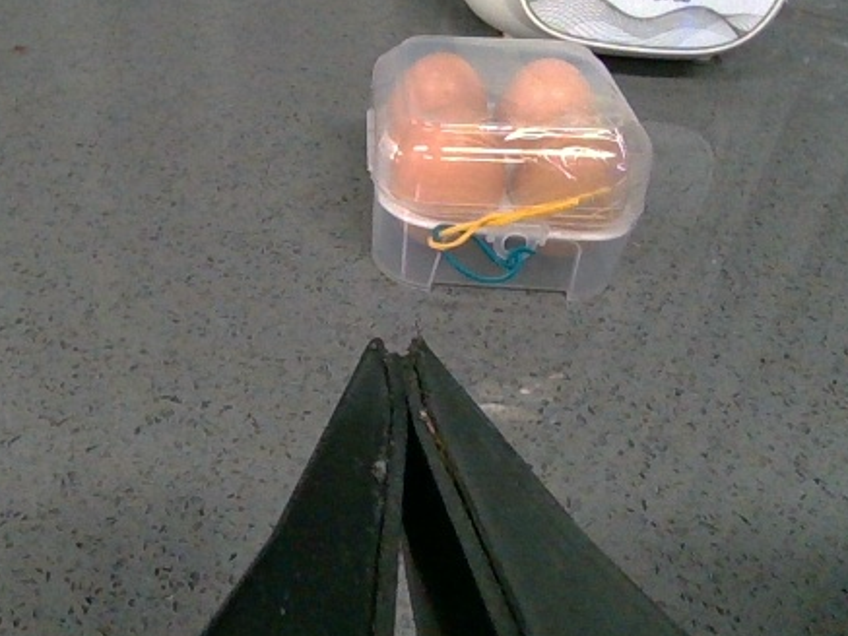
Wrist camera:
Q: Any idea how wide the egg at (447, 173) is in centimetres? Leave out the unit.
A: 4.0
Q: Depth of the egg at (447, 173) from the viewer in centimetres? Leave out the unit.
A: 27.2
